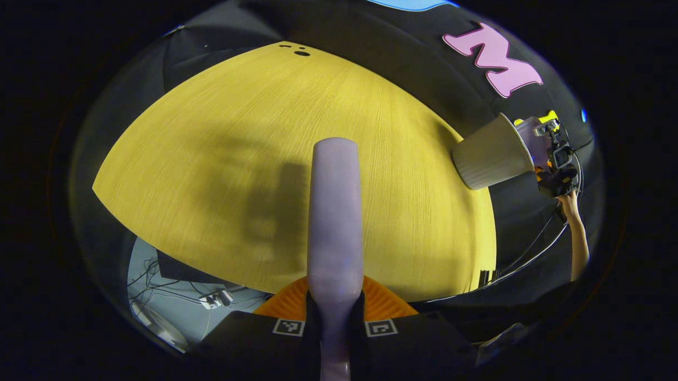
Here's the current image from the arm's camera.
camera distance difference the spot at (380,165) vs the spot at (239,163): 3.9 inches
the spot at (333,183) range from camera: 4.8 inches
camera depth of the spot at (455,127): 23.0 inches
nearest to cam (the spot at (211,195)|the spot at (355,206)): the spot at (355,206)
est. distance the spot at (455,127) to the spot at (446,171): 14.9 inches
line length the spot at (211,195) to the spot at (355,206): 5.9 inches
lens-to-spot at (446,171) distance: 15.5 inches
